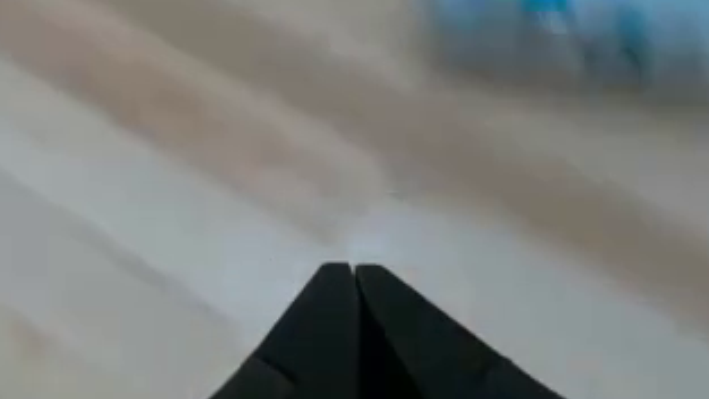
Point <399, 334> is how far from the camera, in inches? It's 3 in away.
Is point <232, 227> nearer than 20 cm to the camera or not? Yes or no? No
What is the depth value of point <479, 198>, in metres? It's roughly 0.31 m from the lens.
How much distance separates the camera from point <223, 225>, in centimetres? It's 30 cm away.
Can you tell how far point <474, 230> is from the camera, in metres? It's about 0.31 m away.
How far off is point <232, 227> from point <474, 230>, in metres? Roughly 0.10 m in a straight line.
